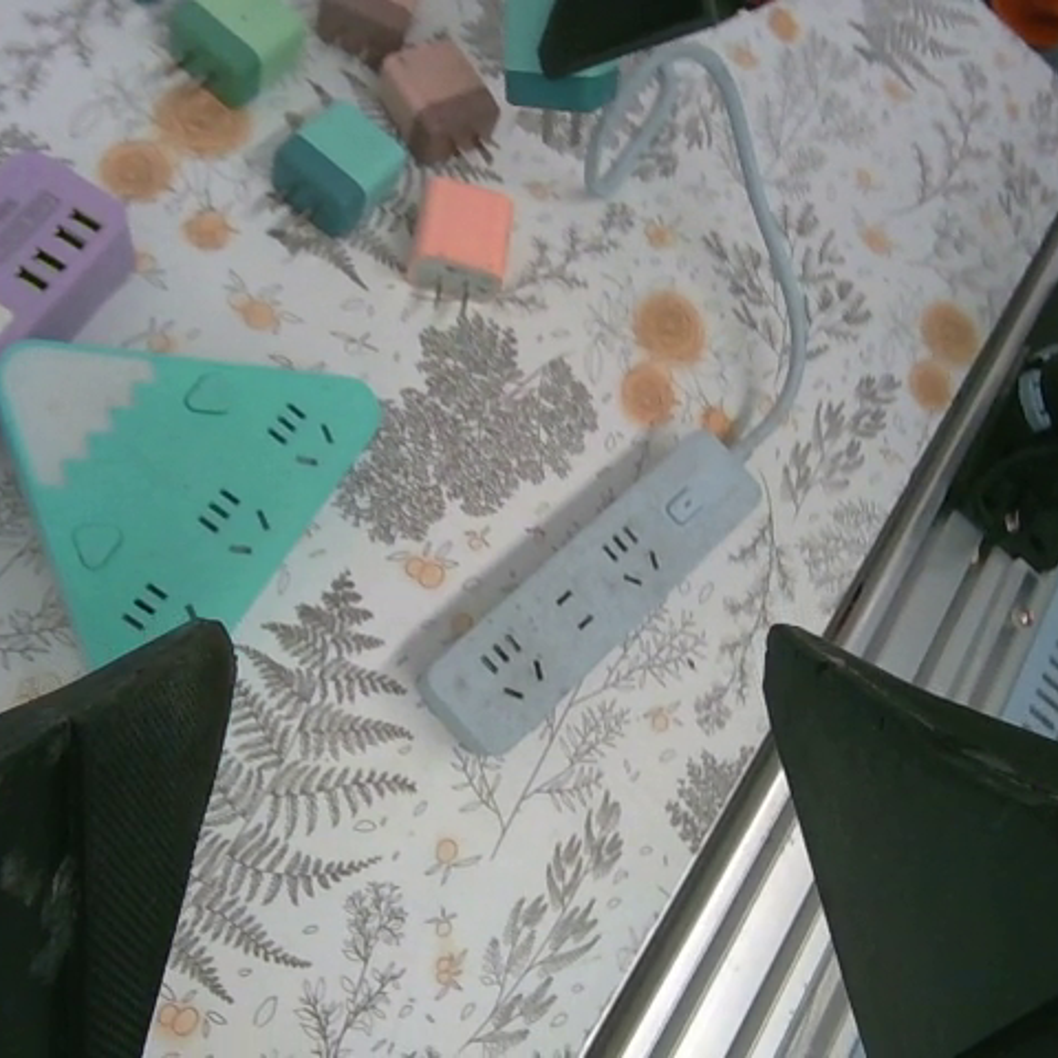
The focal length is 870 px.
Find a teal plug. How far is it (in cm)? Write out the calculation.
Location: (342, 164)
Opposite edges: (296, 209), (378, 126)
Size in pixels = √((378 − 296)² + (209 − 126)²) = 117 px
Real size ≈ 5.2 cm
Depth = focal length × real size ÷ size in pixels = 870 × 5.2 ÷ 117 = 38.7 cm
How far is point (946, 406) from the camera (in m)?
0.473
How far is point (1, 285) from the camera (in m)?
0.310
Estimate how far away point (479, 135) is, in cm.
41.2
